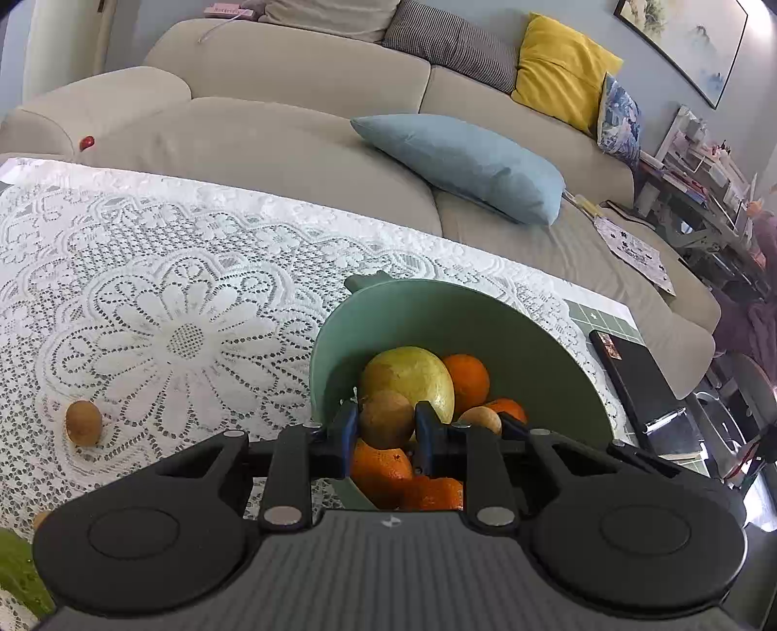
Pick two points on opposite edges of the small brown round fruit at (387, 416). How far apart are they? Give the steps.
True size ≈ 2.4 cm
Edges: (387, 390), (387, 449)
Size in pixels = 449 − 390 = 59 px
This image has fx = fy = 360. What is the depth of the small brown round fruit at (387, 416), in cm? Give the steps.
Depth = focal length × true size / size in pixels = 360 × 2.4 / 59 = 14.6 cm
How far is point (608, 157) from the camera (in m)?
1.14
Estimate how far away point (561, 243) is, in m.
0.69
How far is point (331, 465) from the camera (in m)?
0.10
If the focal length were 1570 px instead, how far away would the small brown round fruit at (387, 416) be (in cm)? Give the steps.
Depth = focal length × true size / size in pixels = 1570 × 2.4 / 59 = 63.9 cm
